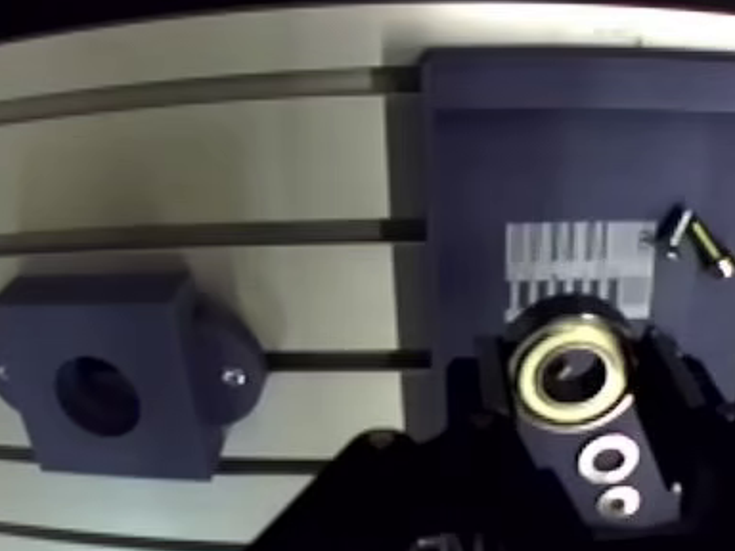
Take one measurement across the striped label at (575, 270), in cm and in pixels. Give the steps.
Physical size ≈ 5.0 cm
Edges: (506, 272), (654, 268)
Apparent size = √((654 - 506)² + (272 - 268)²) = 148 px
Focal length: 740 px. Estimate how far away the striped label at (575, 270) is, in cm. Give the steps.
Distance = focal length × physical size / apparent size = 740 × 5.0 / 148 = 25.0 cm
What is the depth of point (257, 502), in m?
0.29
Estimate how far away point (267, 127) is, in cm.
22.4
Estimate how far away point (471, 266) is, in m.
0.24
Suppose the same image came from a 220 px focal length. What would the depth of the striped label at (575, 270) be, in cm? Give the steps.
Distance = focal length × physical size / apparent size = 220 × 5.0 / 148 = 7.4 cm
